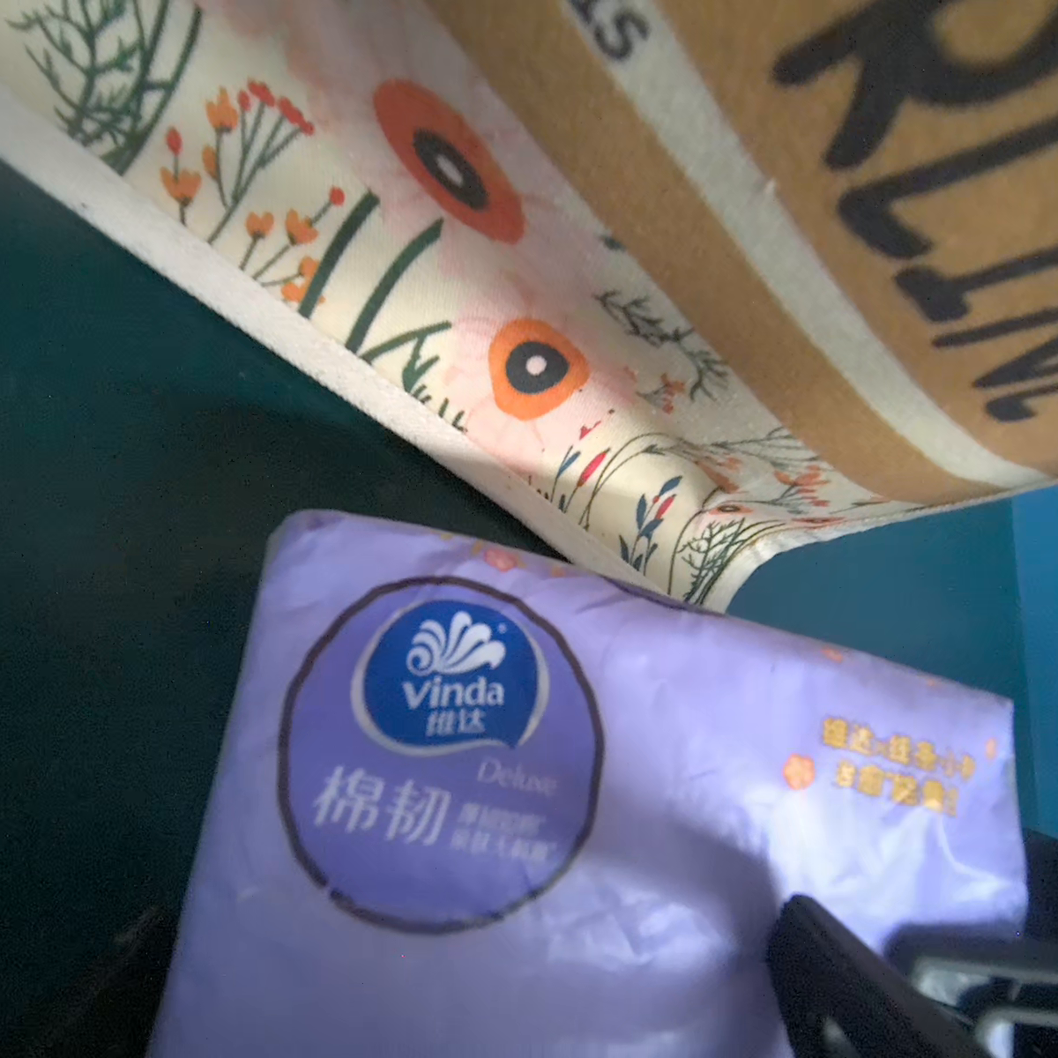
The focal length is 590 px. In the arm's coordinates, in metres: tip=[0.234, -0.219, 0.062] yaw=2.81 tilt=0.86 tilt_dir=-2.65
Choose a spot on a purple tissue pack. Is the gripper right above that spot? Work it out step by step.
Purple tissue pack: at (540, 780)
Spot straight below the gripper: (484, 880)
Gap right in the picture ≈ -0.004 m
Gap up in the picture ≈ 0.019 m
Picture right, in the arm's axes = (cos(yaw), sin(yaw)) = (cos(2.81), sin(2.81)) = (-0.946, 0.326)
Picture up, in the arm's axes = (-sin(yaw), cos(yaw)) = (-0.326, -0.946)
Move = gap right * picture right + gap up * picture up = -0.004 * (-0.946, 0.326) + 0.019 * (-0.326, -0.946) = (-0.002, -0.019) m
New position = tip + move = (0.234, -0.219) + (-0.002, -0.019) = (0.232, -0.238) m
Length of the move = sqrt((-0.002)^2 + (-0.019)^2) = 0.019 m
Lined up (within 0.02 m)? 0.019 < 0.02, so yes
